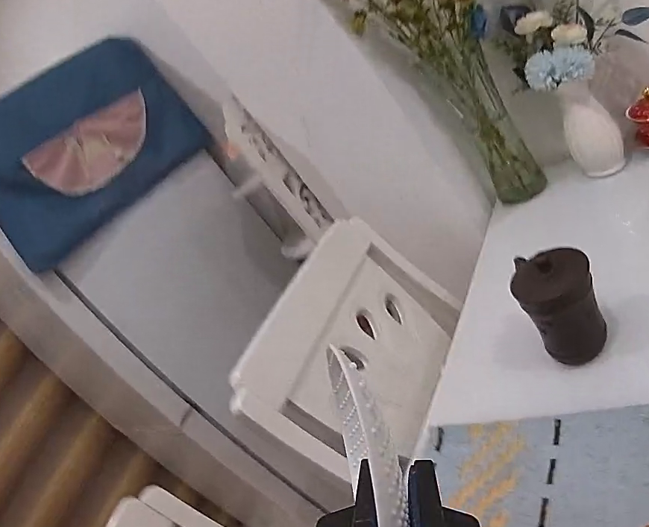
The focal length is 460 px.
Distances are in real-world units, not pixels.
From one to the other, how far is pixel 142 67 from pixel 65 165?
329mm

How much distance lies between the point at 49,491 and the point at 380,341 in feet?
3.901

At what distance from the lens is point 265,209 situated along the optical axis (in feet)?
3.592

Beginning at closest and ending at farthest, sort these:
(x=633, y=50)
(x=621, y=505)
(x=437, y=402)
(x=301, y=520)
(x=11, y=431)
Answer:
1. (x=621, y=505)
2. (x=437, y=402)
3. (x=633, y=50)
4. (x=301, y=520)
5. (x=11, y=431)

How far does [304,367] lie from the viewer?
0.519 m

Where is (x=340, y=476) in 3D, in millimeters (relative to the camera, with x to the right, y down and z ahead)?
(14, 233, 465)

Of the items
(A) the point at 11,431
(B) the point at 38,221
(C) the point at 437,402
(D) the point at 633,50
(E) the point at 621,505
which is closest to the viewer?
(E) the point at 621,505

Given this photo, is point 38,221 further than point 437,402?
Yes

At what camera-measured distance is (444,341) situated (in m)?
0.654

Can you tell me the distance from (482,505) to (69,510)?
1333 mm

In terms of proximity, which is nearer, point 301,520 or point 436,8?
point 436,8

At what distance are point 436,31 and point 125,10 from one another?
0.780m

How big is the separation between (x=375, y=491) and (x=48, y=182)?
914 millimetres

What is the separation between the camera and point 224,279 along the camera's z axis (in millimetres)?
1035

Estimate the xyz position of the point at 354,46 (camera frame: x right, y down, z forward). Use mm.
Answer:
(35, -327, 632)

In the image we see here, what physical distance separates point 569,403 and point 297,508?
2.710 feet

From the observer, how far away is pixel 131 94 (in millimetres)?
952

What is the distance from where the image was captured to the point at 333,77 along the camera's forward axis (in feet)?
2.221

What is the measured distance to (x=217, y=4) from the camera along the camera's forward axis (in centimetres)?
66.0

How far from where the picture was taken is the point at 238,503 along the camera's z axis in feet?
3.586

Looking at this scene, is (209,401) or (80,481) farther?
(80,481)

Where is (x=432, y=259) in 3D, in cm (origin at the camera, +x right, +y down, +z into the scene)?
(19.1, -0.9, 80.6)

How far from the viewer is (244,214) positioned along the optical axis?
1.112 meters
